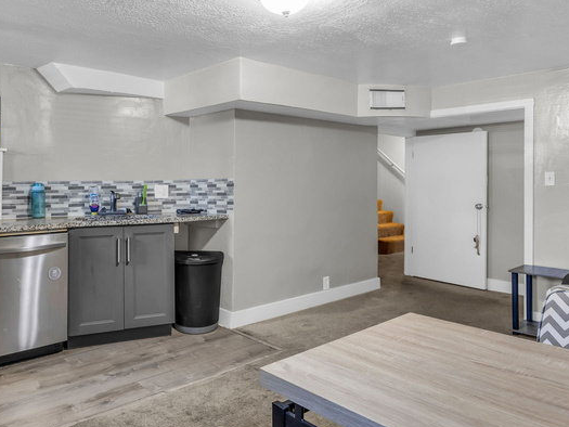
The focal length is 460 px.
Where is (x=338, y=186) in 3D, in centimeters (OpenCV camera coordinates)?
(56, -31, 520)

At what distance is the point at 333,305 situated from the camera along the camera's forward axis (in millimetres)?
5021

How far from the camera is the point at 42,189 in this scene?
3.67 m

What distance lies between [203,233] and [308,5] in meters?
2.51

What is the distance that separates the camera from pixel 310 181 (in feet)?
16.0

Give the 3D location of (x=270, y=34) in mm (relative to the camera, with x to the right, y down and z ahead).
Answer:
(-109, -1213, 3039)

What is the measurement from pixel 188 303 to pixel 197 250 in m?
0.65

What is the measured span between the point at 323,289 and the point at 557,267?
82.7 inches

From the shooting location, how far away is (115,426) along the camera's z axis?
2409 mm

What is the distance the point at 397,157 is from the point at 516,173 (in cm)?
320

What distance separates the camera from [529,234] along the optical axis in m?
4.52

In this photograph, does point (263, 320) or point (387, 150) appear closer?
point (263, 320)

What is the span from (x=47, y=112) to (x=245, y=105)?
5.69 feet

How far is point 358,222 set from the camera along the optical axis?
547cm

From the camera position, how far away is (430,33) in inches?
124

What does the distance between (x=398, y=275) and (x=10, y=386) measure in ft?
16.3

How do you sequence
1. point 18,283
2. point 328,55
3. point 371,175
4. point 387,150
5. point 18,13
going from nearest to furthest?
point 18,13 < point 18,283 < point 328,55 < point 371,175 < point 387,150

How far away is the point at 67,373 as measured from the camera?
3.00 metres

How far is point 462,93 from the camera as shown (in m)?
4.81

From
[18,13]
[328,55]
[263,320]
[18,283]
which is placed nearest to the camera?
[18,13]

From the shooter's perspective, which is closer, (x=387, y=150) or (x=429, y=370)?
(x=429, y=370)

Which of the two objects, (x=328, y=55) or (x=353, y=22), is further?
(x=328, y=55)

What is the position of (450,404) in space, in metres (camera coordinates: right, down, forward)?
(0.38, 0.45, 1.18)
